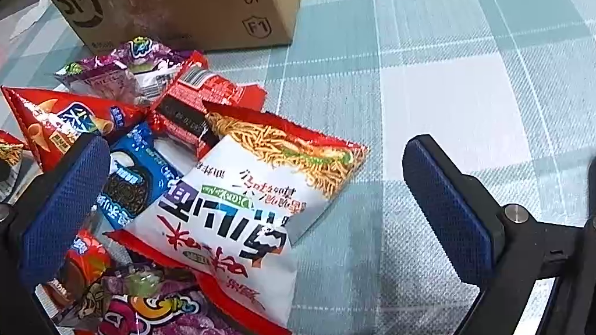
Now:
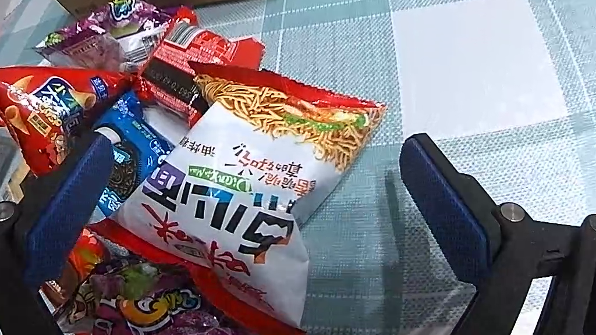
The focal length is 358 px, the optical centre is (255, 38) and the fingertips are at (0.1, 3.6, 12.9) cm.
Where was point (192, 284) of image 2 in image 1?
[194, 288]
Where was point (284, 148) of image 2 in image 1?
[281, 175]
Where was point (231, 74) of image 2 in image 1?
[238, 113]
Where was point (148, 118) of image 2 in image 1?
[158, 148]
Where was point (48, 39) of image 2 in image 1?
[68, 68]
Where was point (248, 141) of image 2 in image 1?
[252, 168]
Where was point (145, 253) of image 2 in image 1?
[154, 259]
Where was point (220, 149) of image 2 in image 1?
[229, 172]
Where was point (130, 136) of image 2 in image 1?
[143, 162]
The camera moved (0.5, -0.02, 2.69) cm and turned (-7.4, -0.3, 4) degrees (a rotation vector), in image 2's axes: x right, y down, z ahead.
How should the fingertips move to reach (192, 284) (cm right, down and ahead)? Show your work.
In image 1: (194, 288)
Lens distortion: too large to triangulate
Depth by eye ≈ 11.4 cm
Right of the camera ≈ -2.4 cm
Down from the camera ≈ 9.6 cm
From the fingertips = (right, down, depth) - fingertips = (-2.4, 9.6, 11.4) - (0.1, 3.6, 12.9) = (-2.5, 6.0, -1.5) cm
Would closing now pinch that exact spot? no
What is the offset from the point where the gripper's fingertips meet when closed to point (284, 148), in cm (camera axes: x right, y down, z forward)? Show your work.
In image 1: (281, 175)
Lens distortion: too large to triangulate
Depth by eye ≈ 11.1 cm
Right of the camera = (x - centre x) * depth / focal length = (284 - 255) * 11.1 / 358 = 0.9 cm
Down from the camera = (y - centre y) * depth / focal length = (148 - 38) * 11.1 / 358 = 3.4 cm
From the fingertips = (right, down, depth) - fingertips = (0.9, 3.4, 11.1) - (0.1, 3.6, 12.9) = (0.8, -0.2, -1.8) cm
Would closing now pinch that exact spot? yes
